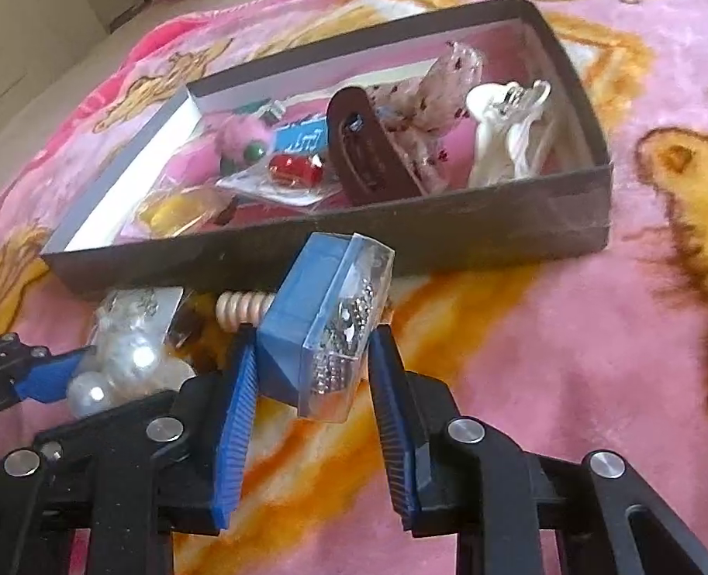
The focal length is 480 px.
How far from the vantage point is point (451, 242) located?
17.7 cm

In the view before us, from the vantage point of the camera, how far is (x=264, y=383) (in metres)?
0.116

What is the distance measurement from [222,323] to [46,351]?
0.076 meters

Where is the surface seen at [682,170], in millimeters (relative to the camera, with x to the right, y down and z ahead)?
(150, -46, 173)

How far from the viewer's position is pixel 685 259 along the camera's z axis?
0.484ft

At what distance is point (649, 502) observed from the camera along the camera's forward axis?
6.2 cm

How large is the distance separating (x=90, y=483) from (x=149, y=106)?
544 mm

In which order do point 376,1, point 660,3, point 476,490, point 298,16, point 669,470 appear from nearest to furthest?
point 476,490 < point 669,470 < point 660,3 < point 376,1 < point 298,16

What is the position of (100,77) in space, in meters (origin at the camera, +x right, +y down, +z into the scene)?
(-0.598, -0.485, 0.930)

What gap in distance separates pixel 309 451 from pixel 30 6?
2980mm

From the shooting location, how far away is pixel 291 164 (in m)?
0.244

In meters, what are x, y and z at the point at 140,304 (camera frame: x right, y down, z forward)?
(-0.103, 0.010, 0.216)

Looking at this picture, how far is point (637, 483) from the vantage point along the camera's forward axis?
0.217 ft

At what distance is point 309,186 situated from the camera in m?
0.234

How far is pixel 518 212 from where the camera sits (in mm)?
160

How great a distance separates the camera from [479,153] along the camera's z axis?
7.50 inches

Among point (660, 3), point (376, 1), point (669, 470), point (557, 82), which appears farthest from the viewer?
point (376, 1)

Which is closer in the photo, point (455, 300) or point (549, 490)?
point (549, 490)

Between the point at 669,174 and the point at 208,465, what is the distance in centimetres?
20.9

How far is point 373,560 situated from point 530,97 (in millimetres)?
191

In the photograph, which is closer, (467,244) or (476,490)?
(476,490)

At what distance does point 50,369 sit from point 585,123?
24.0 cm
